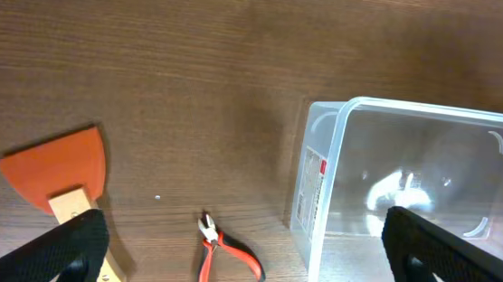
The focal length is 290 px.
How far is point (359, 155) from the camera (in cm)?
35.5
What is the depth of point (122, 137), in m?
0.31
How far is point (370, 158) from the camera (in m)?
0.36
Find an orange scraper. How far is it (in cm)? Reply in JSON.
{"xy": [54, 173], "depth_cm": 29.3}
